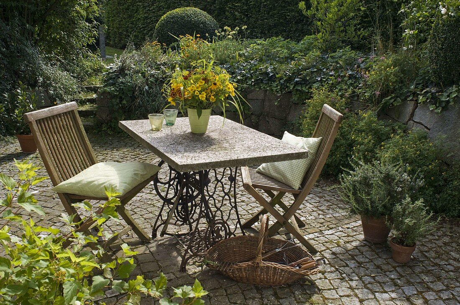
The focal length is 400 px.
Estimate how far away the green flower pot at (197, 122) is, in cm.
324.2
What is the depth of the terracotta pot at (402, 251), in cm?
310.2
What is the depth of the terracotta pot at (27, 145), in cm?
578.1
